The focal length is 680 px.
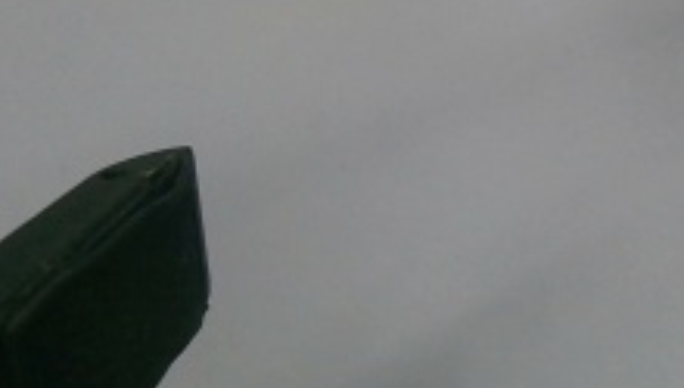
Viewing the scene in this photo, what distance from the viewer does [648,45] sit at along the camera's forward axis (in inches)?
8.78

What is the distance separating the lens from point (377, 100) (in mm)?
208

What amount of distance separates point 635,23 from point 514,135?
7.8 centimetres

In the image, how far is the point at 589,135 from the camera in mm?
197

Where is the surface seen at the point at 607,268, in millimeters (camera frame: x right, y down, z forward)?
(69, 20, 169)

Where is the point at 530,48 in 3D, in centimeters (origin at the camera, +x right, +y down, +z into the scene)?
(6.4, -5.0, 22.2)

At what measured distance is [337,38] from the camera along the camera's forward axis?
0.739 ft

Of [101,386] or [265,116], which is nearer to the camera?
[101,386]

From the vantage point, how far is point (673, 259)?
170mm

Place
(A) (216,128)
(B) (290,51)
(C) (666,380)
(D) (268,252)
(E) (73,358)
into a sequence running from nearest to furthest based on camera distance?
(E) (73,358)
(C) (666,380)
(D) (268,252)
(A) (216,128)
(B) (290,51)

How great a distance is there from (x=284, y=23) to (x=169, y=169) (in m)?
0.152

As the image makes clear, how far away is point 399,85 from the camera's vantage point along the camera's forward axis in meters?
0.212

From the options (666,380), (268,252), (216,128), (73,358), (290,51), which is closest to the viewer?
(73,358)

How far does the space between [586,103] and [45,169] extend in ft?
0.514

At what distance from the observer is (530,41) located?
22.4cm

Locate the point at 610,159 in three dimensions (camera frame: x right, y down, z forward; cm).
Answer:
(8.0, -1.0, 19.1)

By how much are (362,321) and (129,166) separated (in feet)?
0.290

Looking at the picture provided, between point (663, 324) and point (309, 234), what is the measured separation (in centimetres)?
9.2

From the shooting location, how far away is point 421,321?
163 millimetres

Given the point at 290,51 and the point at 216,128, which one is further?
the point at 290,51

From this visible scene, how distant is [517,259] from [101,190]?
11.6 cm

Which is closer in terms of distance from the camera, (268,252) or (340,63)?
(268,252)

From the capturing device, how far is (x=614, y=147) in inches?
7.62
